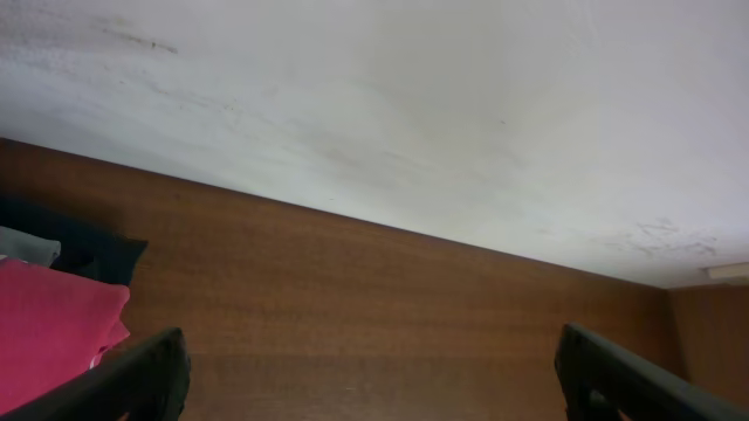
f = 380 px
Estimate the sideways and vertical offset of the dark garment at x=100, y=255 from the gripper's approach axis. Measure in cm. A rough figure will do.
19 centimeters left and 7 centimeters down
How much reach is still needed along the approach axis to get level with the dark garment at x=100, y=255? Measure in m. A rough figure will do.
about 0.15 meters
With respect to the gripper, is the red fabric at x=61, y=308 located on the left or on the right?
left
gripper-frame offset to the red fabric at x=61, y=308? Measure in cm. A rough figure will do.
14 centimeters left, 4 centimeters down and 6 centimeters forward
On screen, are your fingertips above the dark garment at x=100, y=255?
no
